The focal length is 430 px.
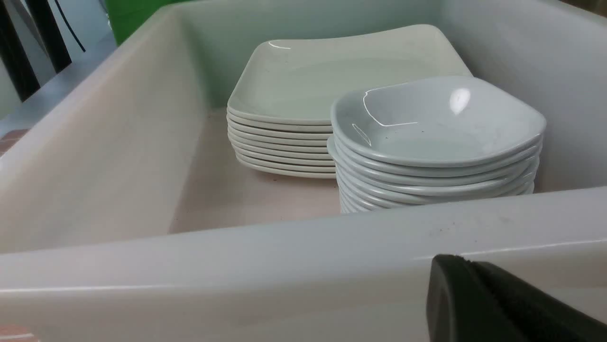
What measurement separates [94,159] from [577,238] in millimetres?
291

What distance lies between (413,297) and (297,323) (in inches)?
1.65

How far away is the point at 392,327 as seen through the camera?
15.7 centimetres

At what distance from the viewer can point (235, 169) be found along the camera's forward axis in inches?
18.69

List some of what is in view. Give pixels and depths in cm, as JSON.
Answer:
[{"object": "white bin", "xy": [284, 251], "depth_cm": 15.0}]

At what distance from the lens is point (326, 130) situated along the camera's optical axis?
1.239 ft

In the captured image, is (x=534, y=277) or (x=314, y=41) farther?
(x=314, y=41)

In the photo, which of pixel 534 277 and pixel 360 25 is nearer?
pixel 534 277

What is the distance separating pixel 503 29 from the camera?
421mm

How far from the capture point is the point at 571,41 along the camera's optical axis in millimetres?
328

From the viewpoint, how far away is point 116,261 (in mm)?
155

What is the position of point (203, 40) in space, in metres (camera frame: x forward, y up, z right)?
(0.574, 0.181, -0.137)

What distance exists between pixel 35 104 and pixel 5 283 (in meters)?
0.658

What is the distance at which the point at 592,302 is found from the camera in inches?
6.13

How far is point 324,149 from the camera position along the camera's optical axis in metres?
0.387

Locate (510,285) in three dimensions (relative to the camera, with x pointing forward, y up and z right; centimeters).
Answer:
(9.8, -2.5, 4.6)

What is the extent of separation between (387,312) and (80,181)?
22.8 centimetres

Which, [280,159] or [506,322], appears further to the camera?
[280,159]
